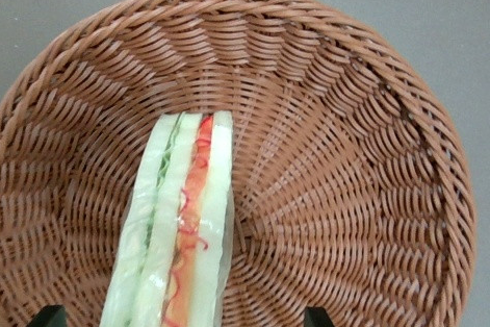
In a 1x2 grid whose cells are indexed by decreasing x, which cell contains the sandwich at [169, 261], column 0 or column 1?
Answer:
column 1
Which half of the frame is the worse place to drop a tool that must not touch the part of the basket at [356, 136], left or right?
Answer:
right
